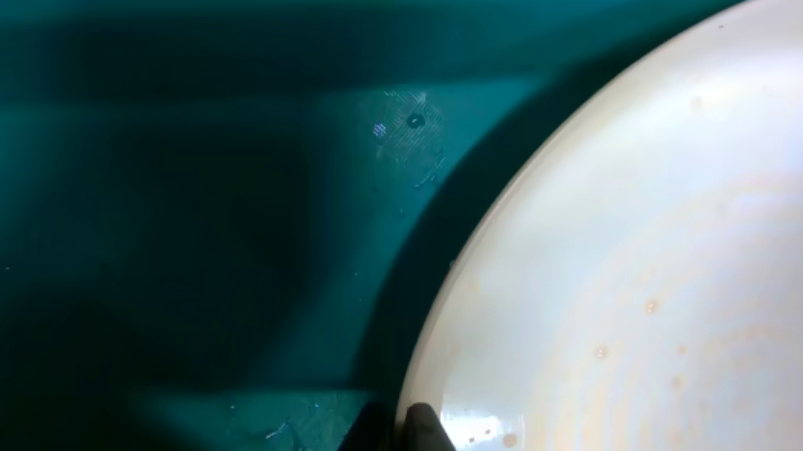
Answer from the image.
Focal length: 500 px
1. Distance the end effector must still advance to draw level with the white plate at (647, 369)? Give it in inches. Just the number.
0.9
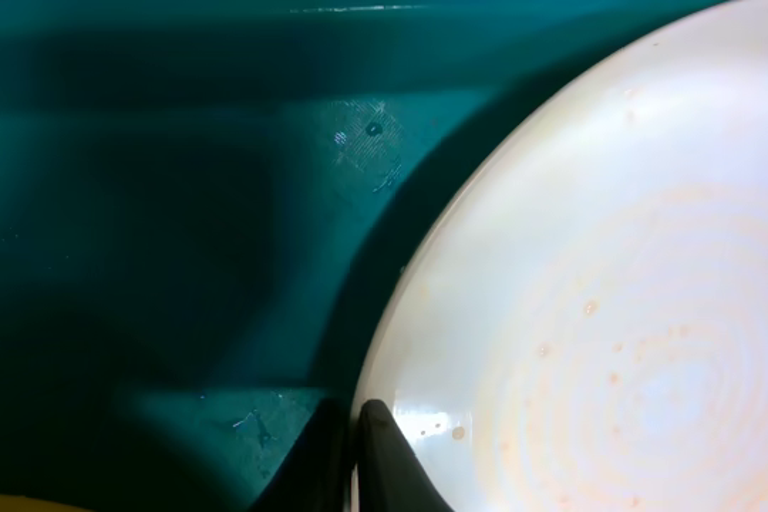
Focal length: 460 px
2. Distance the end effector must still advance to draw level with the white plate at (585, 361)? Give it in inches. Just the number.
0.8
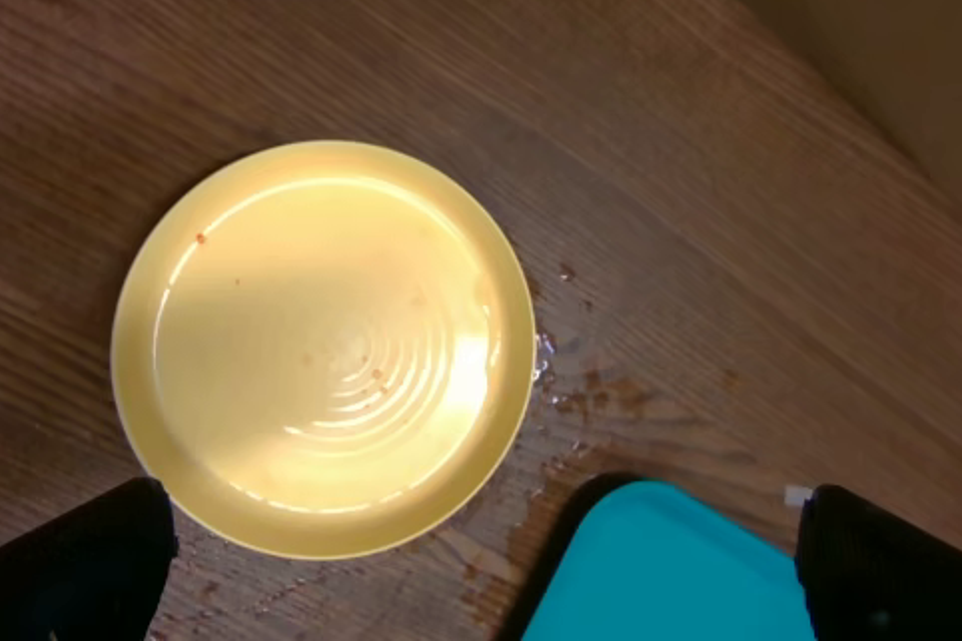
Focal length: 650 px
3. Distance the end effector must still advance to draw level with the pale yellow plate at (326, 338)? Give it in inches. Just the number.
7.6
